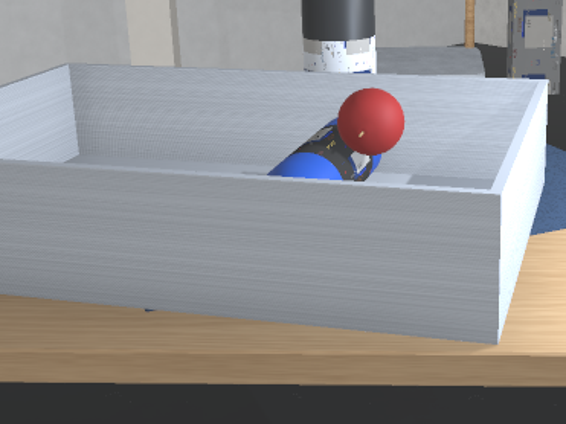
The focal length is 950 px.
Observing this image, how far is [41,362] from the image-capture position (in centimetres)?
75.3

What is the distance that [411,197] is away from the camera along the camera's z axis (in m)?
0.690

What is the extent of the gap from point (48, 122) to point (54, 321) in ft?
1.446

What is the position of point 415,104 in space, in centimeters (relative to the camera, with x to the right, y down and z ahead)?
(15.1, -12.3, 107.0)

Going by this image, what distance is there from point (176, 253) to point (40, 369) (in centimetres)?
13.4

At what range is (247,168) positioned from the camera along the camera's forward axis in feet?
3.787

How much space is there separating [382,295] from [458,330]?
0.209 feet

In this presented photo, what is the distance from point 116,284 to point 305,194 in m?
0.192

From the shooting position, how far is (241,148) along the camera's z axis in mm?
1165

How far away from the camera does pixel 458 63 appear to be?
2480mm

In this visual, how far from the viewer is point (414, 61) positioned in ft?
8.276

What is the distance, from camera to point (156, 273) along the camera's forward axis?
2.589 feet

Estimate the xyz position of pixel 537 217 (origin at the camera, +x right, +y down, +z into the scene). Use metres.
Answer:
(0.262, 0.006, 0.954)

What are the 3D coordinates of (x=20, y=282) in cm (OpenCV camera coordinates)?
(-22.2, 6.0, 83.9)

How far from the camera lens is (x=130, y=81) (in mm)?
1186

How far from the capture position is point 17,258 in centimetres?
83.2
